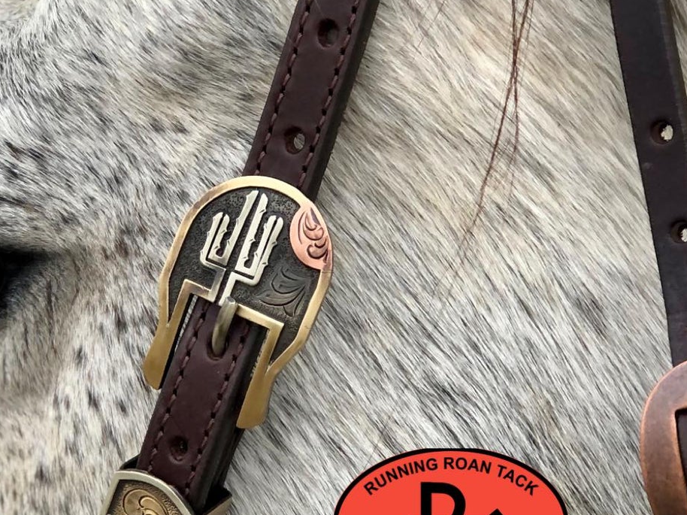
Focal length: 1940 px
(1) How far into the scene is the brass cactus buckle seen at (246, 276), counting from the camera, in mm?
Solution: Approximately 428 millimeters.
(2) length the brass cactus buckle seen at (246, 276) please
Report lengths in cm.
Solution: around 5.5 centimeters
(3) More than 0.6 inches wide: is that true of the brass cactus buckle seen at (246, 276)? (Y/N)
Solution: Y.
